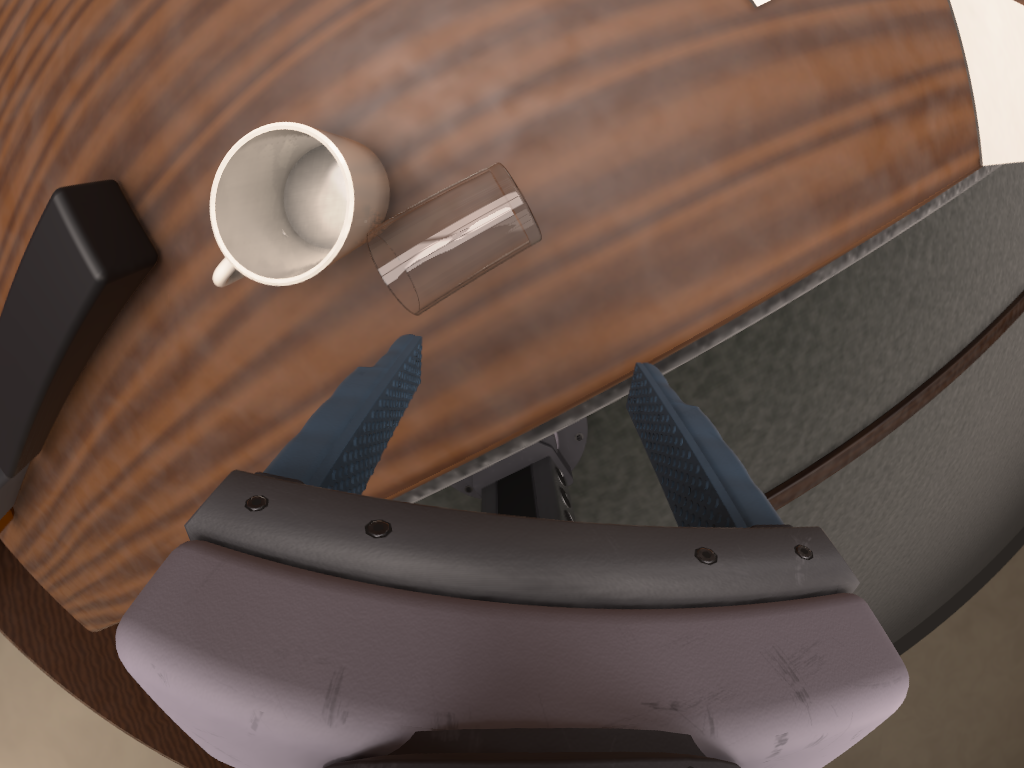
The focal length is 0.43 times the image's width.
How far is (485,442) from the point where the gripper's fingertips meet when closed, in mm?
185

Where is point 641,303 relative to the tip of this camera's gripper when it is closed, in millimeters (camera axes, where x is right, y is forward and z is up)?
(93, 121, 57)

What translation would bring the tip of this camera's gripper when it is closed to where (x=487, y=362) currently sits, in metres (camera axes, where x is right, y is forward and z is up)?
(-0.026, 0.138, 0.011)

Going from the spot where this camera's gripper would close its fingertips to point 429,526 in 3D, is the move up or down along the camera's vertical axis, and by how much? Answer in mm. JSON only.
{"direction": "down", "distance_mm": 30}

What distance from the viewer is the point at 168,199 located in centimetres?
26.8

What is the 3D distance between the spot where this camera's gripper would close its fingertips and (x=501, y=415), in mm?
163

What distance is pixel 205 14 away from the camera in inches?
7.93

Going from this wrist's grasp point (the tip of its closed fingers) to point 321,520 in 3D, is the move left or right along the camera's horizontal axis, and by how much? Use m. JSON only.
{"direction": "left", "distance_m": 0.040}

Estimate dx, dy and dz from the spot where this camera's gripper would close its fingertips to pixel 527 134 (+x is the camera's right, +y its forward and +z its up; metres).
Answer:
(0.003, 0.064, 0.166)

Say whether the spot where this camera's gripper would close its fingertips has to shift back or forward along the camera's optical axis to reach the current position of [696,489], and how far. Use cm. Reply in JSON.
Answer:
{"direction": "back", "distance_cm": 8.5}

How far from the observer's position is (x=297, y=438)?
110mm

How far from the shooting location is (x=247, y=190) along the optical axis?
223mm

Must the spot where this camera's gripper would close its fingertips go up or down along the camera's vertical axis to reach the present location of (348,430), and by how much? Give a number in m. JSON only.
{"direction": "down", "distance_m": 0.019}

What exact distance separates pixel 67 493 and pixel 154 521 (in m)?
0.200

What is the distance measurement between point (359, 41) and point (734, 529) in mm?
346

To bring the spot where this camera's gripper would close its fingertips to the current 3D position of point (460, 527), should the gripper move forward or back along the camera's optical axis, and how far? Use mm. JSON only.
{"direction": "back", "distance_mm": 135}

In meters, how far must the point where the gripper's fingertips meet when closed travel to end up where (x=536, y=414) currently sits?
0.166

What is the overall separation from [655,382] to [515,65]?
235mm

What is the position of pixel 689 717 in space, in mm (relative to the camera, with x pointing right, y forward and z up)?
(22, 41, -42)

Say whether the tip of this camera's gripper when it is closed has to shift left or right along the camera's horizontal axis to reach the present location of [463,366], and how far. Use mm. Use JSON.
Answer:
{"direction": "left", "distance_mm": 45}
